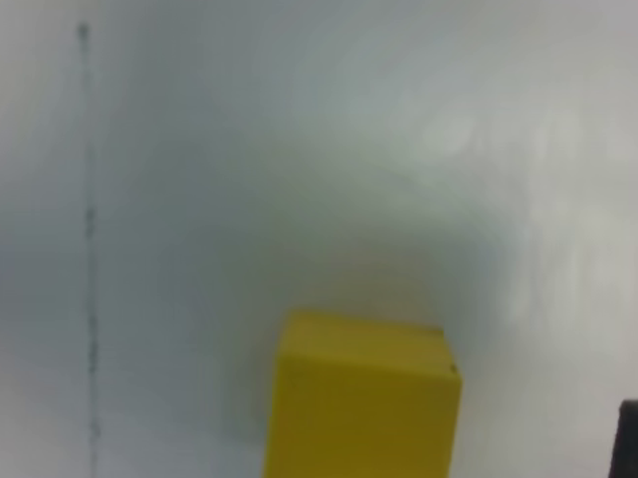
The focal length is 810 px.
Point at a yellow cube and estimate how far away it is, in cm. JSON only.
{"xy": [359, 430], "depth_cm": 18.9}
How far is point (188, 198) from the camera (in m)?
0.22
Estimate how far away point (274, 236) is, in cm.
22.1
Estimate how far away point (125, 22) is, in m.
0.21
